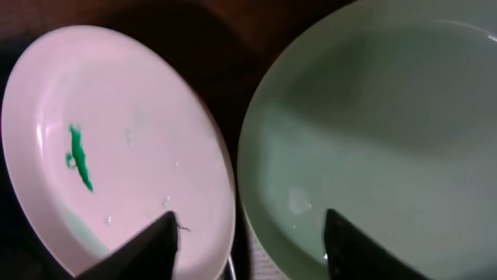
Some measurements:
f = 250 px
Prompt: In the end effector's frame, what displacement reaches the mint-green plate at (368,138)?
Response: Right by 0.072 m, up by 0.010 m, forward by 0.064 m.

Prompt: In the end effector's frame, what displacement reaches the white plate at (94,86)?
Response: Left by 0.105 m, up by 0.032 m, forward by 0.099 m.

